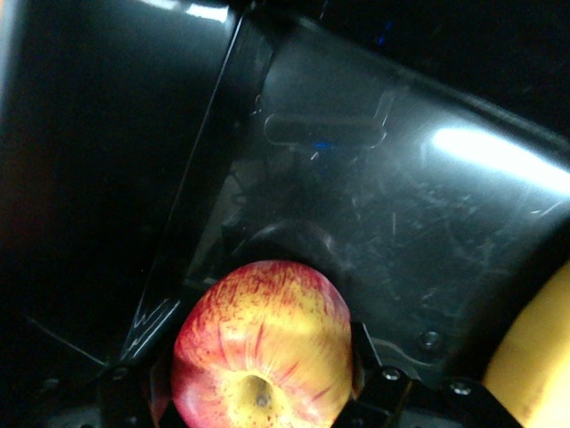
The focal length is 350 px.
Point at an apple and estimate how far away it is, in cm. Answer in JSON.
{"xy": [262, 360], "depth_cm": 11.9}
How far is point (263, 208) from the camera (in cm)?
17.2
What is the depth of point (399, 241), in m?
0.168
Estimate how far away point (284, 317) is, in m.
0.124
